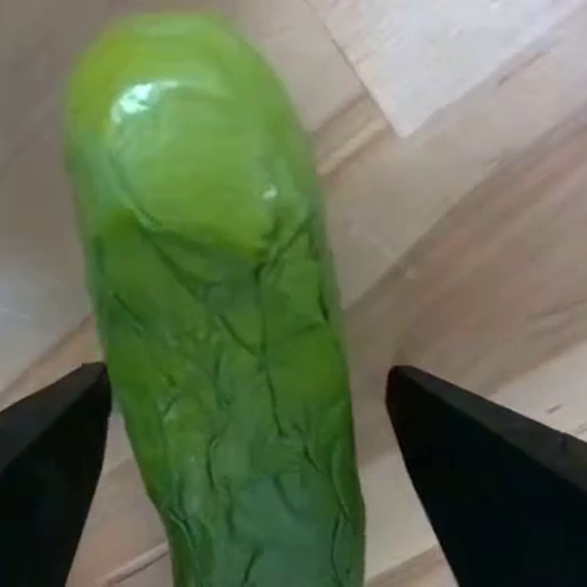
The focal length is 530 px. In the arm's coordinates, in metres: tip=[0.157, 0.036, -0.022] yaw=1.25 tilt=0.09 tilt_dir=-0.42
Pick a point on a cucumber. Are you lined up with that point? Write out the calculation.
Cucumber: at (222, 308)
Where the gripper would land: (264, 389)
Gap right in the image: about -0.009 m
Gap up in the image: about 0.027 m
Image right, in the arm's axes = (cos(yaw), sin(yaw)) = (cos(1.25), sin(1.25)) = (0.315, 0.949)
Image up, in the arm's axes = (-sin(yaw), cos(yaw)) = (-0.949, 0.315)
Move = gap right * image right + gap up * image up = -0.009 * (0.315, 0.949) + 0.027 * (-0.949, 0.315) = (-0.028, 0.000) m
New position = tip + move = (0.157, 0.036) + (-0.028, 0.000) = (0.129, 0.036) m
Length of the move = sqrt((-0.028)^2 + 0.000^2) = 0.028 m
Lined up (within 0.02 m)? 0.028 >= 0.02, so no
